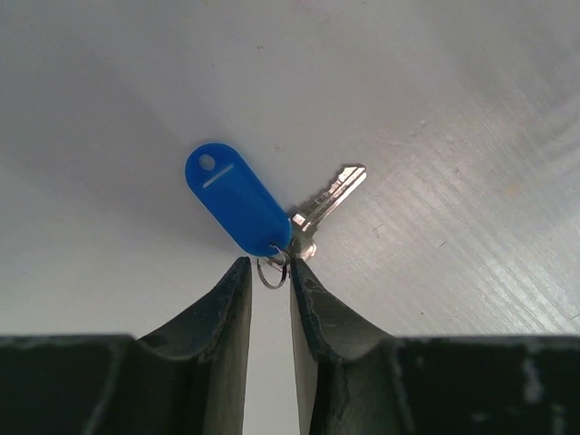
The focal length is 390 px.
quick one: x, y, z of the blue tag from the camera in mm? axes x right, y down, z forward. (-18, -13, 143)
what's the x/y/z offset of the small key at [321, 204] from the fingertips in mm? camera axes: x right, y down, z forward (20, -23, -2)
